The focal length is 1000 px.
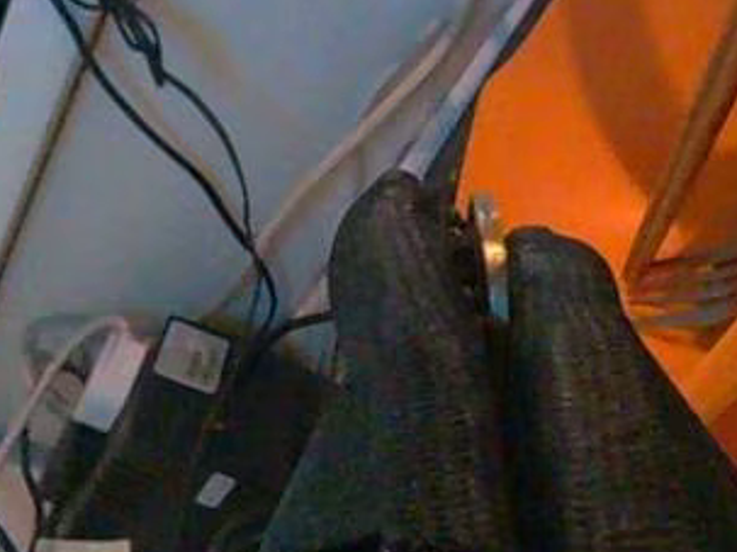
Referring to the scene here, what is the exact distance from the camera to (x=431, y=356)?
0.236ft

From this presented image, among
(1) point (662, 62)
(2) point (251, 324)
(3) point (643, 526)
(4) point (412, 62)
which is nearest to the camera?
(3) point (643, 526)

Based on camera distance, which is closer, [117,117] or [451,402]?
[451,402]

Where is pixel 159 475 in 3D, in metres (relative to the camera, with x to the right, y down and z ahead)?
(-0.100, 0.094, 0.475)

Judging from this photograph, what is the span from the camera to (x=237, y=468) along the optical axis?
1.557ft

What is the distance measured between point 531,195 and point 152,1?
222mm

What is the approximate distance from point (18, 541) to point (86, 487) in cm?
16.3

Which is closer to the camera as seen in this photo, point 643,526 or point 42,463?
point 643,526

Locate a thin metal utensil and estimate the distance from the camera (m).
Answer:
[490,256], 0.088 m

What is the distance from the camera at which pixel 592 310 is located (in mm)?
78

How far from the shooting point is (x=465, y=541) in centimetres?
6.0

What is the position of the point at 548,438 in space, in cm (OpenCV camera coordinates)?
(1.2, 1.1, 6.8)

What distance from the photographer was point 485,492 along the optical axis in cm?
6.3

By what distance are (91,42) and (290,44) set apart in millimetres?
89

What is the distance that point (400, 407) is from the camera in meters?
0.068

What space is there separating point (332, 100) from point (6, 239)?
0.201m

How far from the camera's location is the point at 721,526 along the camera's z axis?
0.205 ft

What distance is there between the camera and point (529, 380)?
0.240ft
